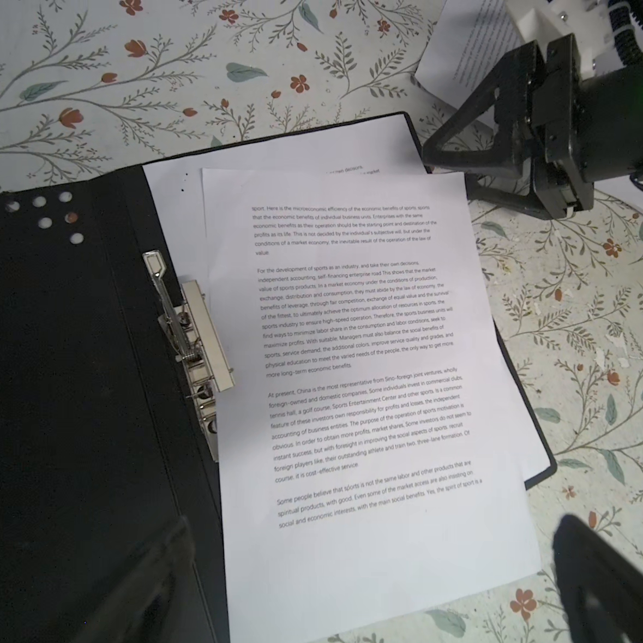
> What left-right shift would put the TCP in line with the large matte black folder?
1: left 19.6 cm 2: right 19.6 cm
1
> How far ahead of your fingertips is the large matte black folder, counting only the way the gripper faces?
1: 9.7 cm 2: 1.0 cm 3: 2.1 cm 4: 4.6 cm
1
